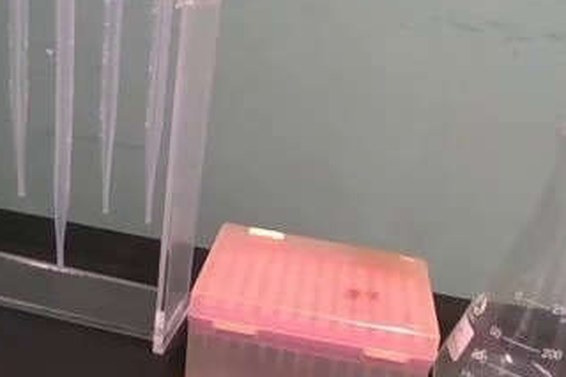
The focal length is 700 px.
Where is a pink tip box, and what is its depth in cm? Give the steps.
Position in the image: (310, 324)
Endpoints: (192, 302), (437, 348)
Size in the image = sqrt((437 - 192)^2 + (348 - 302)^2) = 249 px
Real size ≈ 11.9 cm
Depth = focal length * real size / size in the image = 700 * 11.9 / 249 = 33.5 cm
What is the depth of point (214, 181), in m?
0.783
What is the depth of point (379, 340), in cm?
33.2
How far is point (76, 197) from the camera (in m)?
0.811
